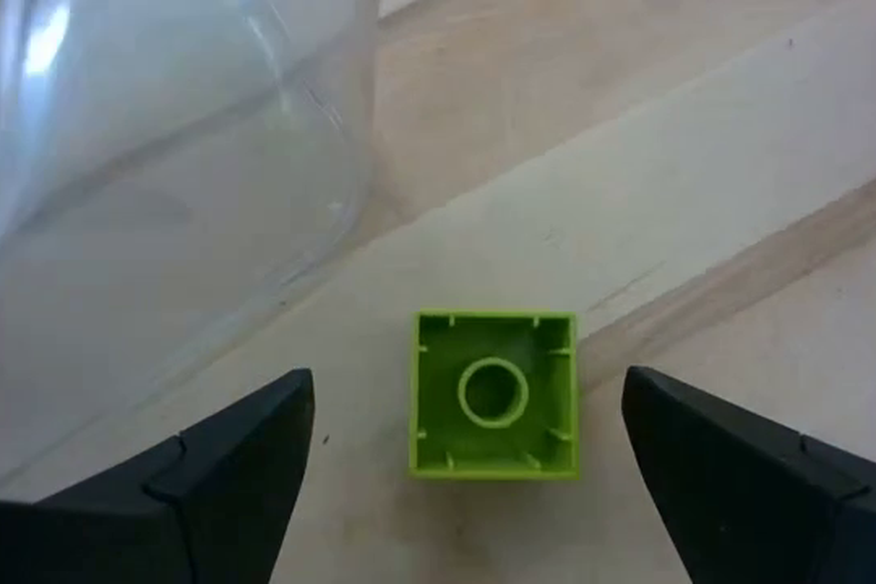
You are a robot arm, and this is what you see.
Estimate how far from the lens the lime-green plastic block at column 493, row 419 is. 10.0 cm
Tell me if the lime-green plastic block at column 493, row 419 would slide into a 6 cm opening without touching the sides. yes
